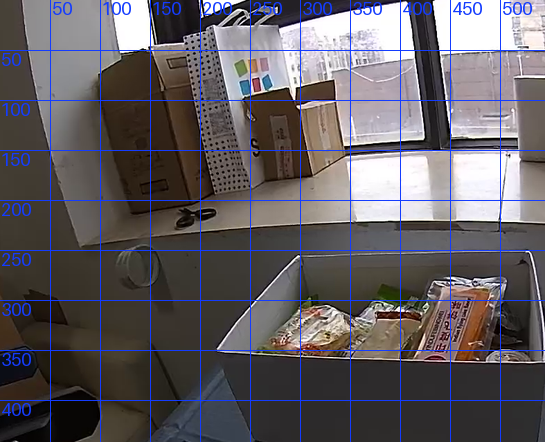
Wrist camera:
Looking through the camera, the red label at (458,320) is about 36.6 centimeters away.
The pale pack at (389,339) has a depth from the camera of 37.6 centimeters.
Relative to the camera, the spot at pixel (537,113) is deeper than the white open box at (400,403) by 40.9 centimeters.
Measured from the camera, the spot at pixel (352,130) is 116.5 centimeters away.
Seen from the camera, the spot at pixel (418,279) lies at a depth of 47.9 centimeters.
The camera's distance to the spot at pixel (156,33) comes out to 126.7 centimeters.
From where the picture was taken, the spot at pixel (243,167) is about 98.5 centimeters away.
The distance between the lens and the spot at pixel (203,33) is 90.6 centimeters.
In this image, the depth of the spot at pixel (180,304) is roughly 85.7 centimeters.
